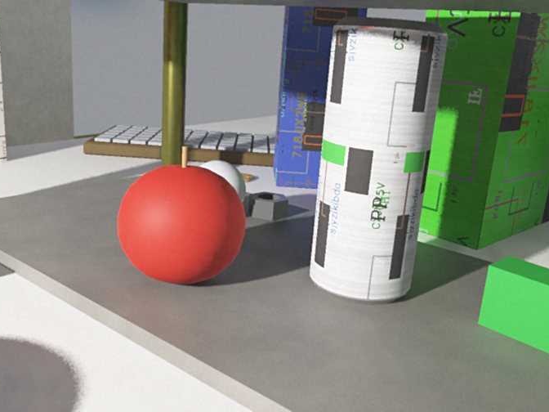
Along the camera's viewing axis, the spot at <1, 132> is 0.536 m out.
From where the picture was taken, the can @ <375, 156> is about 0.250 m away.
When the block @ <540, 306> and the nut @ <267, 207> are compared by camera distance, the farther is the nut.
The distance between the lens and the spot at <381, 326> is 0.253 m.
Looking through the camera, the spot at <529, 64> is about 0.375 m away.
